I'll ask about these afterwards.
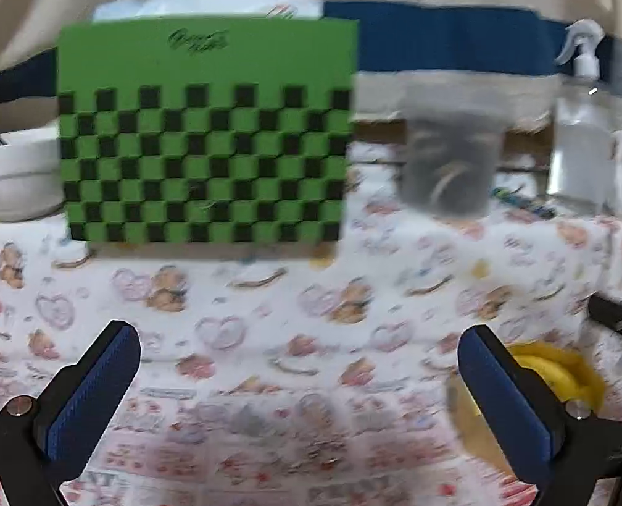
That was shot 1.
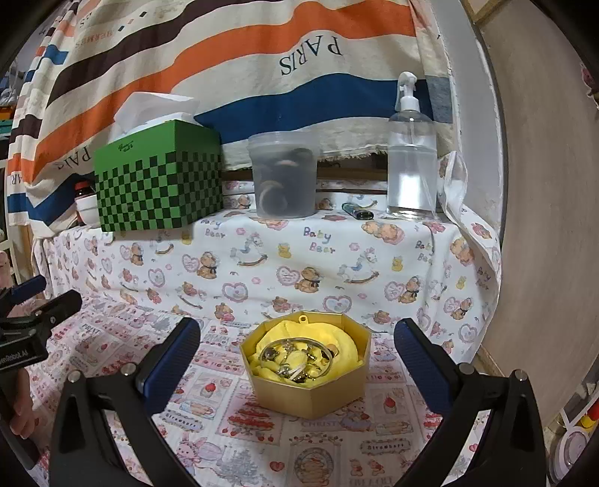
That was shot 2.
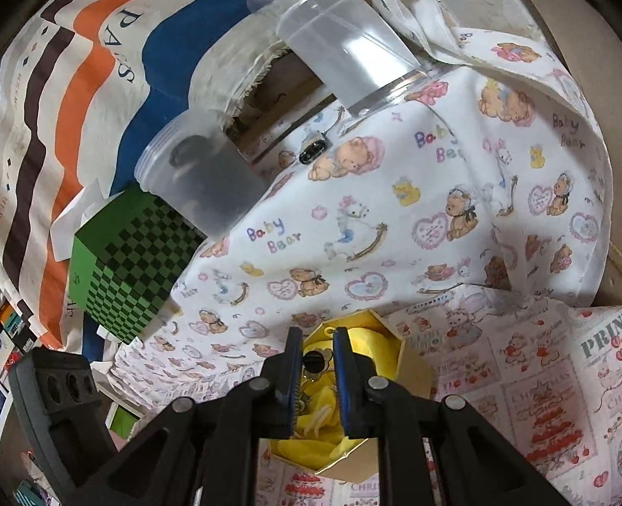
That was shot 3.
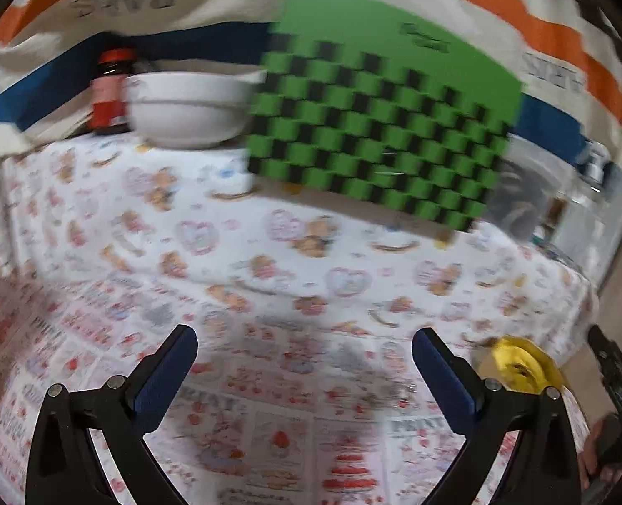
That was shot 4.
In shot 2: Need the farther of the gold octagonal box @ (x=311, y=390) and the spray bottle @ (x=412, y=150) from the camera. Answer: The spray bottle.
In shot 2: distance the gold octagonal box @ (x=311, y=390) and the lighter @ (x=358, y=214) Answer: About 19.7 cm.
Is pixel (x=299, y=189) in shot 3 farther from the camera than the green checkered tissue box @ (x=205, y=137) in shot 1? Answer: No.
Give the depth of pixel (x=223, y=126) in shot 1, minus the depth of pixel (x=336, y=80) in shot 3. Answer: 3.5 cm.
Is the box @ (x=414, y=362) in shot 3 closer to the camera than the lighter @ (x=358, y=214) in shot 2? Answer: Yes.
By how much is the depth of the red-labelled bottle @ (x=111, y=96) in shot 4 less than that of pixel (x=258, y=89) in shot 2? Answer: 11.0 cm.
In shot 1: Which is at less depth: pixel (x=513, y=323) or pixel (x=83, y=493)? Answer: Pixel (x=83, y=493).
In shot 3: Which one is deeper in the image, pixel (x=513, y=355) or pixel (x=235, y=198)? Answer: Pixel (x=235, y=198).
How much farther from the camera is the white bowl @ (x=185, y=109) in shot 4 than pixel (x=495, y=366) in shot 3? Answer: 2.1 cm.
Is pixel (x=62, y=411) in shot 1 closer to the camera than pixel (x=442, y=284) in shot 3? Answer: Yes.
